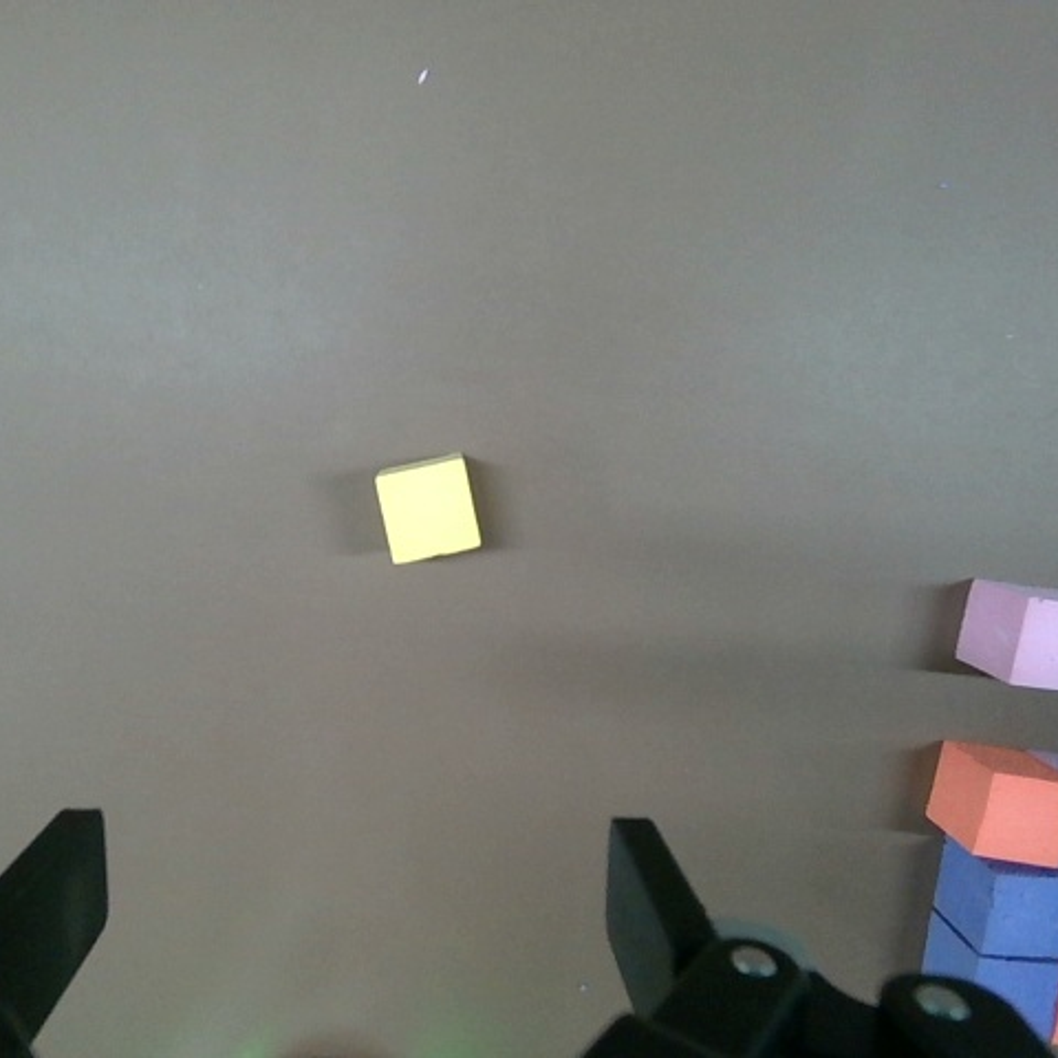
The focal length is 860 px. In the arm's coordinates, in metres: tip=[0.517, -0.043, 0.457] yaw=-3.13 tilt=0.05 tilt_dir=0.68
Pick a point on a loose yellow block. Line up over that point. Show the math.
Loose yellow block: at (428, 508)
Where the gripper would land: (423, 559)
Gap right in the picture: about 0.003 m
Gap up in the picture: about 0.033 m
Picture right, in the arm's axes = (cos(yaw), sin(yaw)) = (cos(-3.13), sin(-3.13)) = (-1.000, -0.012)
Picture up, in the arm's axes = (-sin(yaw), cos(yaw)) = (0.012, -1.000)
Move = gap right * picture right + gap up * picture up = 0.003 * (-1.000, -0.012) + 0.033 * (0.012, -1.000) = (-0.003, -0.033) m
Target = tip + move = (0.517, -0.043) + (-0.003, -0.033) = (0.514, -0.076) m
Distance to move = sqrt((-0.003)^2 + (-0.033)^2) = 0.033 m
Lined up already (within 0.02 m)? 0.033 >= 0.02, so no
